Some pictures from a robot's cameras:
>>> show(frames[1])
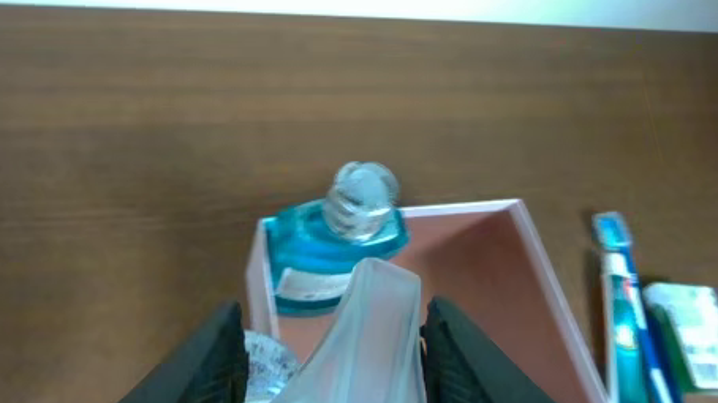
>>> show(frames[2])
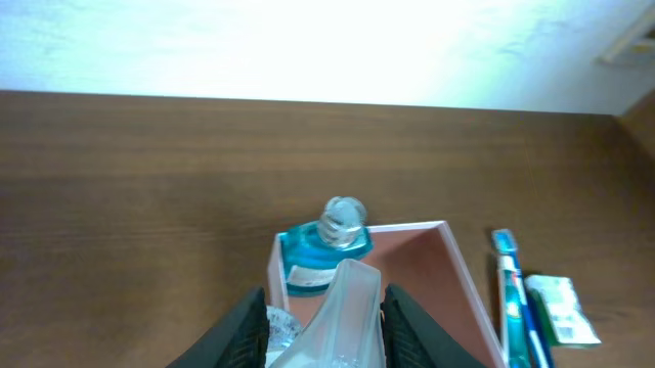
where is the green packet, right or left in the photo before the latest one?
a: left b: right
b
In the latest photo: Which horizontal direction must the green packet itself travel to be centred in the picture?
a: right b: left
b
